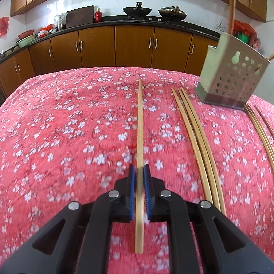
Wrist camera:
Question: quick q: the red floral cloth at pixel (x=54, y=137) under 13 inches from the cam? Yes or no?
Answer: yes

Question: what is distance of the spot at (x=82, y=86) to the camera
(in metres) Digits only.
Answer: 0.220

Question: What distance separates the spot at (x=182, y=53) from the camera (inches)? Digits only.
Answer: 41.5

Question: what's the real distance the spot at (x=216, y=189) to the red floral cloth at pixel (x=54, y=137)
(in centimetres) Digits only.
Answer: 20.3

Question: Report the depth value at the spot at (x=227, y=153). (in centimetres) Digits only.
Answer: 14.3

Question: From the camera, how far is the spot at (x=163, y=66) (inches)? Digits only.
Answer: 47.0

